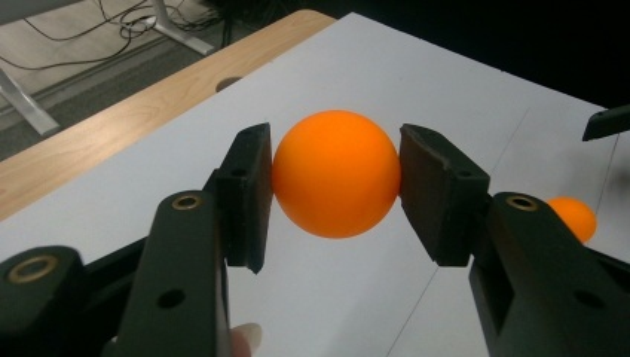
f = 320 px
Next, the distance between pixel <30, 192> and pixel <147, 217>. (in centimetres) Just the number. 13.7
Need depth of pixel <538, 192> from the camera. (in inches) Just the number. 12.2
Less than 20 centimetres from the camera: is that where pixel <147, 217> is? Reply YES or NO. NO.
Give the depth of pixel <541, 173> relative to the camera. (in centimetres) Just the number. 32.7
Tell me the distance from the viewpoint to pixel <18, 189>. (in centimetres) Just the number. 30.7
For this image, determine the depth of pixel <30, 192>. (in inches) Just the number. 12.0
